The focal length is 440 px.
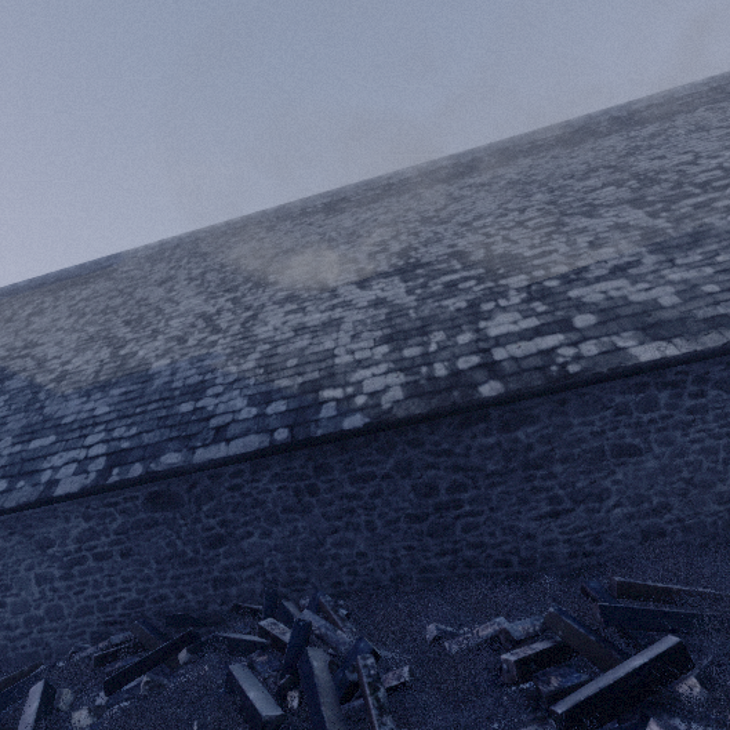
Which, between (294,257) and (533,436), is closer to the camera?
(533,436)

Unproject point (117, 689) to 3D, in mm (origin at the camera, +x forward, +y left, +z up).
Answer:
(6083, 3405, -4458)

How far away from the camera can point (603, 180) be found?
10.0 metres

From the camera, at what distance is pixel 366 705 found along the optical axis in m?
4.40

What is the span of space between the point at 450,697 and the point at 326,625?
1957mm

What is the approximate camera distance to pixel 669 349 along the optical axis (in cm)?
611

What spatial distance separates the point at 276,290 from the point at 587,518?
7.32m

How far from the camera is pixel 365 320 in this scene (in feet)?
27.1

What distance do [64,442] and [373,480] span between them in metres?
5.77

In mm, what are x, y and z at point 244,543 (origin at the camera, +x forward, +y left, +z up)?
(6941, 1890, -2787)

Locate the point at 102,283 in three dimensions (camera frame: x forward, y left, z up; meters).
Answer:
(12.69, 7.69, 2.40)

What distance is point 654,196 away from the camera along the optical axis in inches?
354

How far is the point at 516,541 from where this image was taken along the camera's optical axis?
650cm

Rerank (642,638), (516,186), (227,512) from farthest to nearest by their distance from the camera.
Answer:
(516,186), (227,512), (642,638)

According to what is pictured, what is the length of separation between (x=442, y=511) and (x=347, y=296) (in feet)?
15.0

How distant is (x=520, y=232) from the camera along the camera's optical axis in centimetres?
924

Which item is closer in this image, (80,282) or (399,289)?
(399,289)

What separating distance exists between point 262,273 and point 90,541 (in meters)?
6.51

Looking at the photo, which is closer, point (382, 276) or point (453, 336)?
point (453, 336)

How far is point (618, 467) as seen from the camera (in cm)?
633

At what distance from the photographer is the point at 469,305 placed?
25.6 ft

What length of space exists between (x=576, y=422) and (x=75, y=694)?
795cm

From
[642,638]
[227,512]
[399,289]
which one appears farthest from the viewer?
[399,289]
